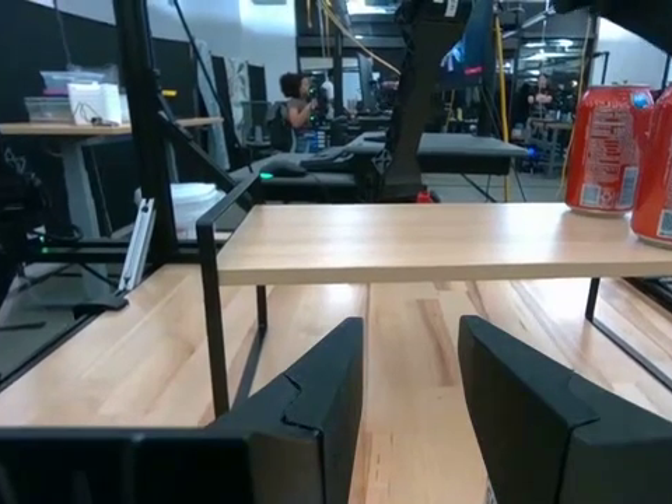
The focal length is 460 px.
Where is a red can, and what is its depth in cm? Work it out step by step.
Position in the image: (615, 114)
Edges: (594, 213), (620, 86)
Span in pixels = sqrt((620 - 594)**2 + (213 - 86)**2) = 130 px
Physical span ~ 11.0 cm
Distance = focal length * physical span / span in pixels = 460 * 11.0 / 130 = 38.9 cm
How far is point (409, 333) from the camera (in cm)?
52.2
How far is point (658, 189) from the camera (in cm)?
33.6
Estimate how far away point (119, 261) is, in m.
0.721
